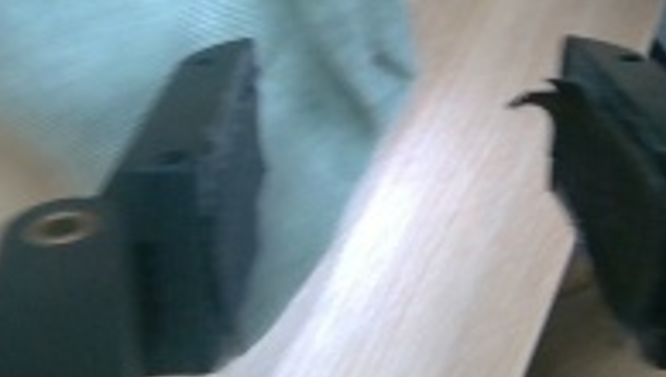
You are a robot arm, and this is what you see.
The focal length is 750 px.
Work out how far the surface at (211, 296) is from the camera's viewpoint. The photo places the surface at (211, 296) at a depth of 3.2 in.
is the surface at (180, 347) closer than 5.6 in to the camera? yes
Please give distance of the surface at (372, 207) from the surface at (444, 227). Measured point to point, the surface at (372, 207) and the surface at (444, 227) are 0.8 in apart.
